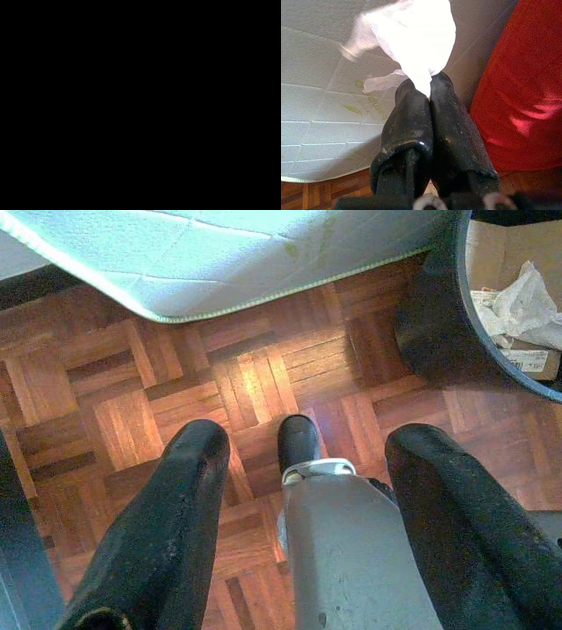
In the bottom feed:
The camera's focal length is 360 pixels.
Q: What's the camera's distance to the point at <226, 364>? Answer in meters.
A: 0.629 m
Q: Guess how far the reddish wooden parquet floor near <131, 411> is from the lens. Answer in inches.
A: 25.1 in
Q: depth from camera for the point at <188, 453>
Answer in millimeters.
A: 79 mm
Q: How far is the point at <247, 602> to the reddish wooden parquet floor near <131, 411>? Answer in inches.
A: 16.1 in
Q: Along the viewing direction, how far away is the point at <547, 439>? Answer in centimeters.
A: 63.3 cm
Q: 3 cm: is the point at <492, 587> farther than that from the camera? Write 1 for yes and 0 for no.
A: 1
